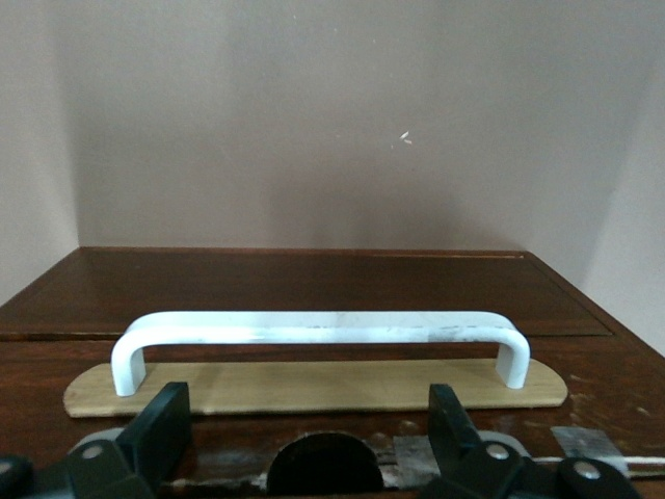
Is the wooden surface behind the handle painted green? No, it's dark brown.
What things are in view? A white handle, a light wooden plate, a dark brown wooden surface, pale walls and black gripper fingers.
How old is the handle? The photo can't show its age.
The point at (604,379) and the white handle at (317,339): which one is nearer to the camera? white handle
